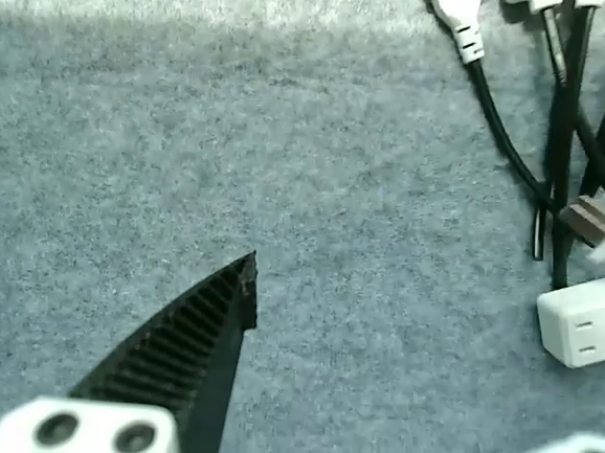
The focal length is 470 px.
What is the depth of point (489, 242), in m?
0.220
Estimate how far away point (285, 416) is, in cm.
23.3
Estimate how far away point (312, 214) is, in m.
0.223
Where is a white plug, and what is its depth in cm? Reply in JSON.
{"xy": [578, 314], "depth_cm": 19.8}
